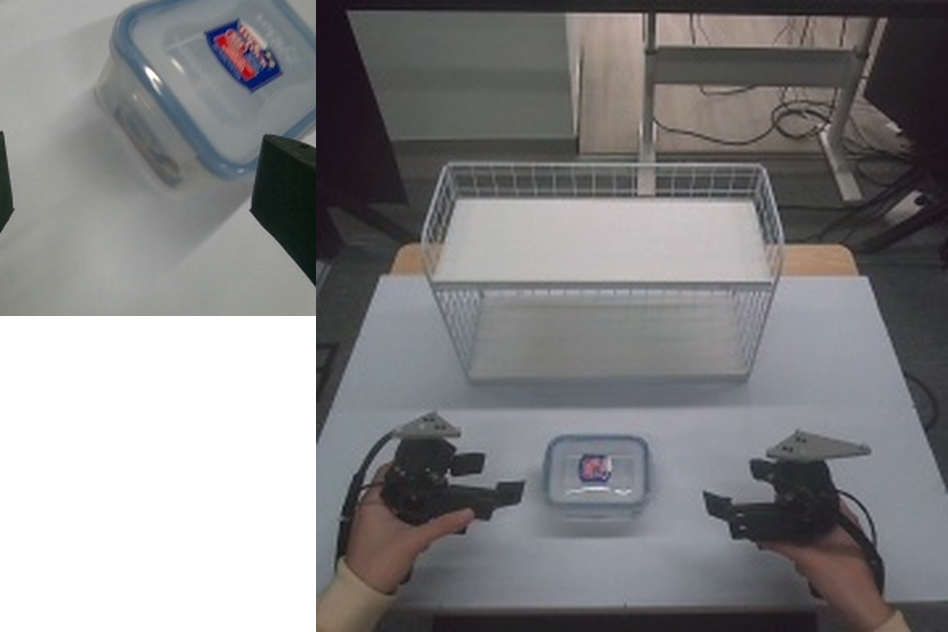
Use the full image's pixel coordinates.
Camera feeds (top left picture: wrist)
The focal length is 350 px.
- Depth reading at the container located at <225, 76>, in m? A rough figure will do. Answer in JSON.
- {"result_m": 0.16}
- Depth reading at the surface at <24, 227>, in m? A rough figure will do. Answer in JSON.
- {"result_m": 0.14}
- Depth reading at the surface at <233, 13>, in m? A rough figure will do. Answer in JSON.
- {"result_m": 0.19}
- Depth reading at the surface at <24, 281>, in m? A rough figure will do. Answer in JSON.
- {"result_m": 0.14}
